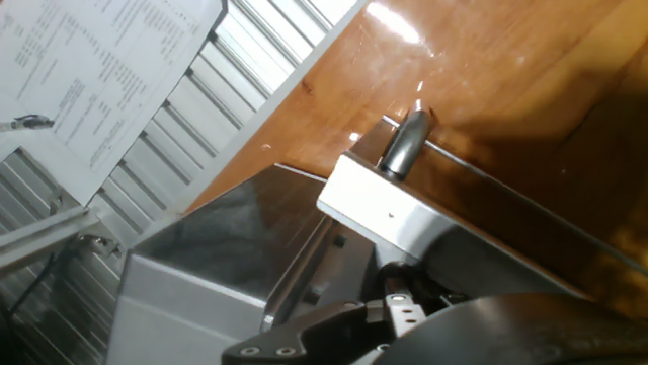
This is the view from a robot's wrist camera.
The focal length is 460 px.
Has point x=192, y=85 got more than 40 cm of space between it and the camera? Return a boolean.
true
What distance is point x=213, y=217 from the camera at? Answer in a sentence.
In this image, the depth of point x=213, y=217 is roughly 29.6 cm.
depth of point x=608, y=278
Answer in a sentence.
The depth of point x=608, y=278 is 45.1 cm.
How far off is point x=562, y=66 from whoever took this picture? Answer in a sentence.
Relative to the camera, point x=562, y=66 sits at a depth of 41.6 cm.
